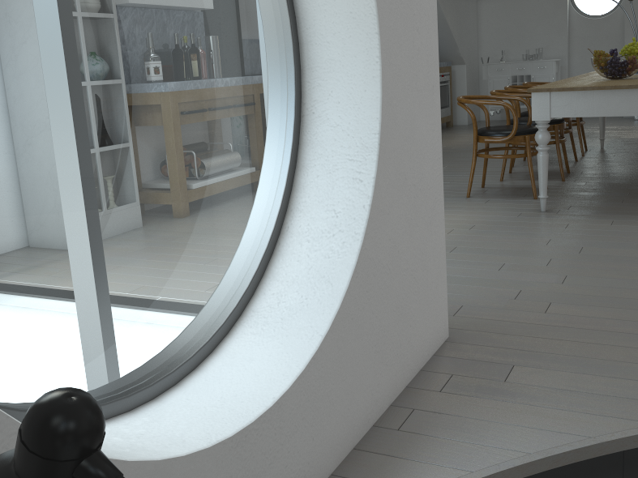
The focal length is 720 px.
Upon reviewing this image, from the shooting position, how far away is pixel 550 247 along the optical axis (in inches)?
148

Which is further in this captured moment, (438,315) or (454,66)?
(454,66)

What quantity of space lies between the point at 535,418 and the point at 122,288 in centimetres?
3438

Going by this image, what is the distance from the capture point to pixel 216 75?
35.3m

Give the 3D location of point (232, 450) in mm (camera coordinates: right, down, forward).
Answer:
(-170, 415, 1448)

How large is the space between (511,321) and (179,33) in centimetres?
3480

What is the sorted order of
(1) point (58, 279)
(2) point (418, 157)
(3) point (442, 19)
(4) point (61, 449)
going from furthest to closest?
(1) point (58, 279) > (3) point (442, 19) > (2) point (418, 157) > (4) point (61, 449)

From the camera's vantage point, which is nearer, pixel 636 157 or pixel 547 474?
pixel 547 474

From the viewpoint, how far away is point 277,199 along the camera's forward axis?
6.82 ft

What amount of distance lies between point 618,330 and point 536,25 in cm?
911

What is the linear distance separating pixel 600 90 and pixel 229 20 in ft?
107

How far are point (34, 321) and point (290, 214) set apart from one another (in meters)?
17.8

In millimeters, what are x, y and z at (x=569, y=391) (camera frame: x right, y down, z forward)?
(759, 463, 2164)

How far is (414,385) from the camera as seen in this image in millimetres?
2295

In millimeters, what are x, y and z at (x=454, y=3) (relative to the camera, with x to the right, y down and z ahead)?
(1921, -3344, 9984)

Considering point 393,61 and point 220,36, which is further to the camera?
point 220,36

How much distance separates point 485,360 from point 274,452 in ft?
3.52

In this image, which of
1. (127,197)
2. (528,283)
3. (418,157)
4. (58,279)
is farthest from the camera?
(127,197)

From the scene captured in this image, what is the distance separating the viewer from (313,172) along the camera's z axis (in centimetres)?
209

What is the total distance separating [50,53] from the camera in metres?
17.2

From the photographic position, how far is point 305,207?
2.07m

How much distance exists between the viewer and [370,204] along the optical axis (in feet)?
6.50

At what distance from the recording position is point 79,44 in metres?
43.5
